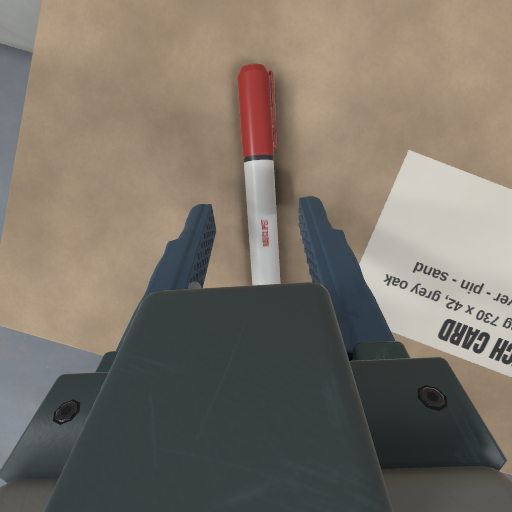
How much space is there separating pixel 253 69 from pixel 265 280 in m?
0.113

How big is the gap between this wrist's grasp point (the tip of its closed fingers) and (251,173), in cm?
2.4

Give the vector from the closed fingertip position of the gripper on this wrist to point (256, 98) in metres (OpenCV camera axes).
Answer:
(0.000, -0.061, -0.004)

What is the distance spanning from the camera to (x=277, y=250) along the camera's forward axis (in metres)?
0.180

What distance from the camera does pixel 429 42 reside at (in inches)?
6.80

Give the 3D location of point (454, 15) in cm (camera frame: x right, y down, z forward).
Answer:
(10.9, -13.2, 17.1)

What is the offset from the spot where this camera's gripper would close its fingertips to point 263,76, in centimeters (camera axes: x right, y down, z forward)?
(0.4, -7.2, -0.4)

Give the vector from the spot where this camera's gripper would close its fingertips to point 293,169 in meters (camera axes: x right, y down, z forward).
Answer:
(0.022, -0.029, 0.018)

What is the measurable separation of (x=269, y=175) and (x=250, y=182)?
11 mm

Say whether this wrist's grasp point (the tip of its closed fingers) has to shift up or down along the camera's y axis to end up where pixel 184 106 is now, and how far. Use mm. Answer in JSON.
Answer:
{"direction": "up", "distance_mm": 66}

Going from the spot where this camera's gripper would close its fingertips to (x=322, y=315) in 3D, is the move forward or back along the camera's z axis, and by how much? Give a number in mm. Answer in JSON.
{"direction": "back", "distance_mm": 123}

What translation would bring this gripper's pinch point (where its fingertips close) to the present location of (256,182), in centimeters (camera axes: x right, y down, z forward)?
(0.0, -1.8, 0.3)

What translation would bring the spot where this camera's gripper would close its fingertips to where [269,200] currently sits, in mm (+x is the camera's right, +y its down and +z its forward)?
(7, -9, 5)

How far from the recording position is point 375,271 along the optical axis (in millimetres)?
191

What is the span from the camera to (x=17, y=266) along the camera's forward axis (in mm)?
200

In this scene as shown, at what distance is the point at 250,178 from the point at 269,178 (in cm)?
1.1

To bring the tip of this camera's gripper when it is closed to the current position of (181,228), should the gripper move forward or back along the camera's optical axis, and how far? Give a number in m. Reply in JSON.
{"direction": "forward", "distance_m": 0.025}

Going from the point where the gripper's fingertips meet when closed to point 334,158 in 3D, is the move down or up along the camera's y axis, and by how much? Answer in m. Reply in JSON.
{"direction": "up", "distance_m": 0.035}

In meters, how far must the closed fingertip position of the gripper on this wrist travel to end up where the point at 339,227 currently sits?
0.055

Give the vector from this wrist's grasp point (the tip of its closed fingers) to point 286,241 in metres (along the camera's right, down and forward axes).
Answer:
(0.019, 0.013, 0.024)
